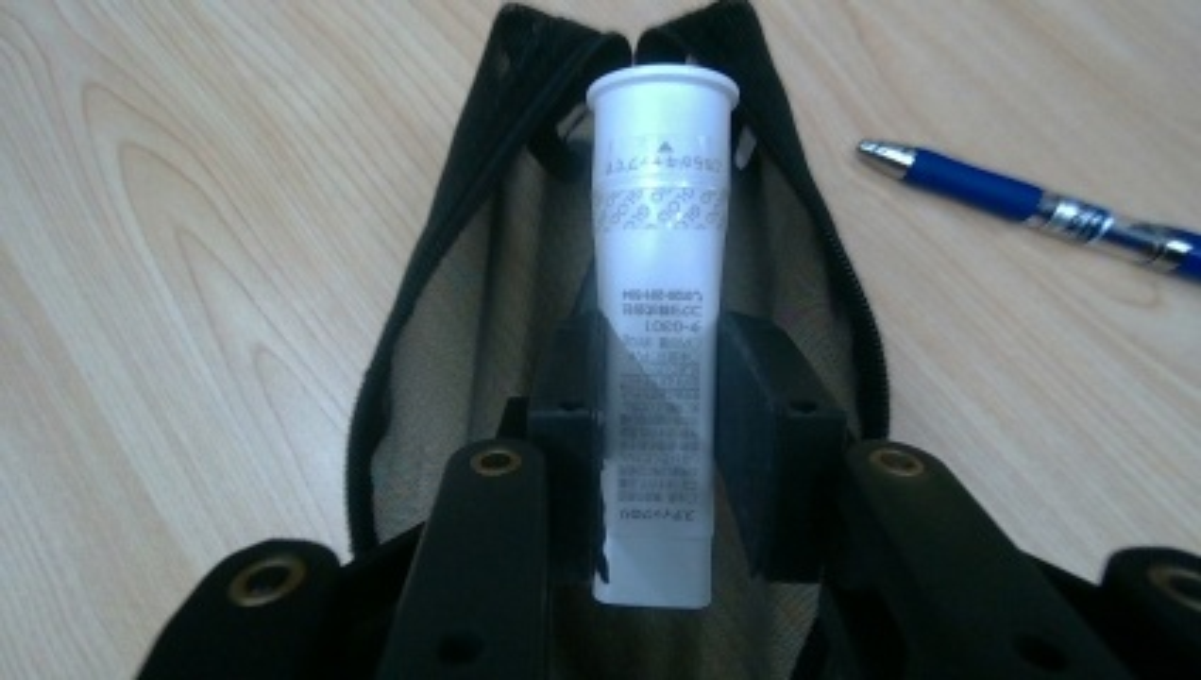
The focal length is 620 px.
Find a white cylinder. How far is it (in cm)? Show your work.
Position in the image: (661, 106)
Edge pixels: (634, 605), (664, 67)
Apparent span = √((664 - 634)² + (605 - 67)²) = 539 px
Physical span ≈ 9.1 cm
Depth = focal length × physical span / apparent span = 620 × 9.1 / 539 = 10.5 cm
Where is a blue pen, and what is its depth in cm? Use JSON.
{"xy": [1162, 247], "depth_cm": 18.1}
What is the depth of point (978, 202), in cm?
18.9
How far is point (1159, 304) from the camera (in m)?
0.185
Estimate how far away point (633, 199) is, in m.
0.103
